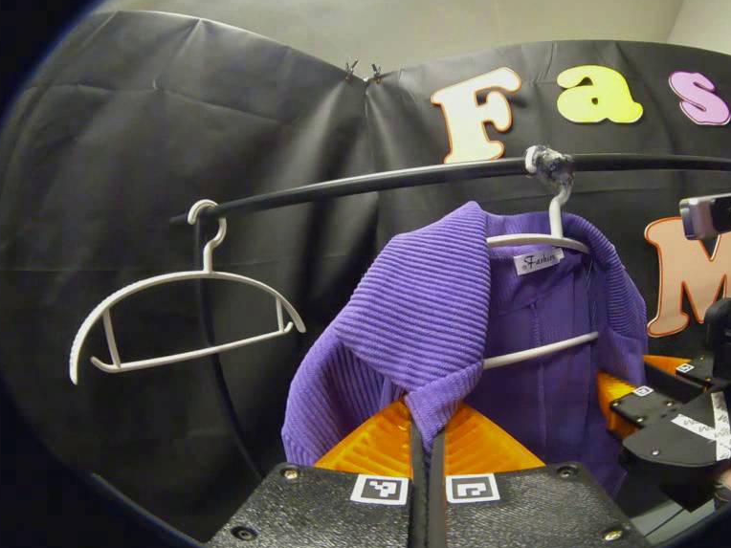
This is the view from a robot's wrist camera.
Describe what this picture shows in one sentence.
A gripper with orange fingers holds the edge of a purple ribbed garment on a hanger, with an empty white hanger beside it and colourful letters on a black backdrop behind.

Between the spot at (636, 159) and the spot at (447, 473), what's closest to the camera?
spot at (447, 473)

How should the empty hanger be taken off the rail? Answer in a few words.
Lift its hook up and off

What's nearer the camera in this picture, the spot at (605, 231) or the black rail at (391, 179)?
black rail at (391, 179)

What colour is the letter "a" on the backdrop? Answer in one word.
Yellow

